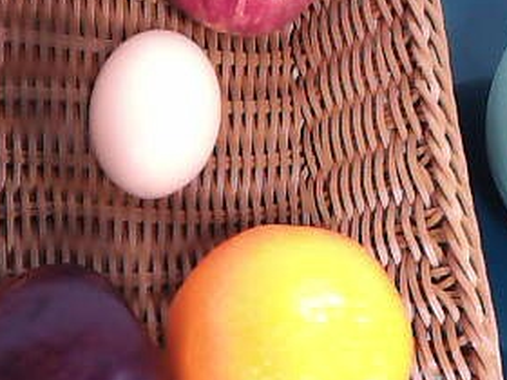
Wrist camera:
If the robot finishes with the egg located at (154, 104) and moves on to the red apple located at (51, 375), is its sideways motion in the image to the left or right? left
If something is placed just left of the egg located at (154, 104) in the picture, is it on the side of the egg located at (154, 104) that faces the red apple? yes
